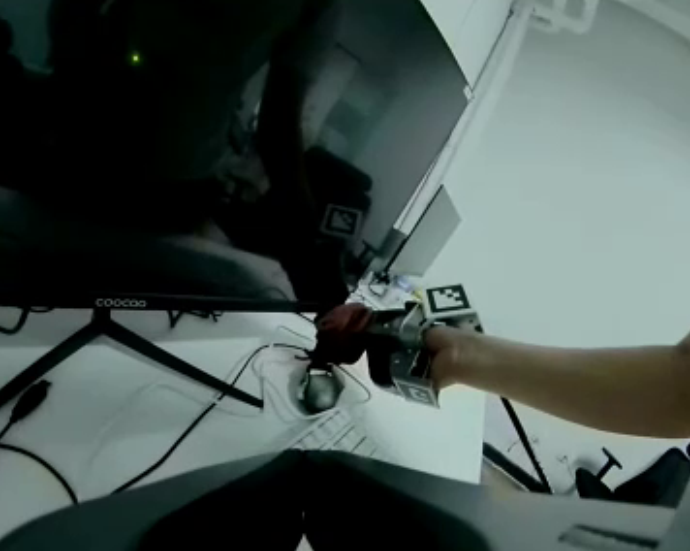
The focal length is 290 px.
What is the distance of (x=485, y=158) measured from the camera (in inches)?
69.19

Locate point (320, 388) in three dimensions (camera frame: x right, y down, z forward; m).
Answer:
(-0.031, 0.155, 0.377)

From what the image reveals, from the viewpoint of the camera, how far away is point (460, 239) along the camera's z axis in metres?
1.859

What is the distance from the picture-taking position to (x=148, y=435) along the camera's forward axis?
210mm

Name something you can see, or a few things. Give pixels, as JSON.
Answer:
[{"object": "monitor", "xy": [70, 70]}]

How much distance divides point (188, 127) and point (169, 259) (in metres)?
0.107

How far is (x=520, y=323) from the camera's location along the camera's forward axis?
5.725 feet

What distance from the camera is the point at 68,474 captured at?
0.440ft

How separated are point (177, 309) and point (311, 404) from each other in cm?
21.8

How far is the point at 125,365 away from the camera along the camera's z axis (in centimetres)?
26.1

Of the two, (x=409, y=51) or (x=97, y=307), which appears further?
(x=409, y=51)

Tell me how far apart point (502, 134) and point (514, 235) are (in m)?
0.635

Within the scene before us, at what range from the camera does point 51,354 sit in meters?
0.194

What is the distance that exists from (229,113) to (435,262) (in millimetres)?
1863

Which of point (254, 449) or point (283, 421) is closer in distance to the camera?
point (254, 449)

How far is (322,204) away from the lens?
11.87 inches

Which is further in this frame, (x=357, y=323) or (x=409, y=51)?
(x=357, y=323)

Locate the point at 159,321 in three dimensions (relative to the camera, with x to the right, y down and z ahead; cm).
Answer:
(-26.3, 6.1, 36.2)
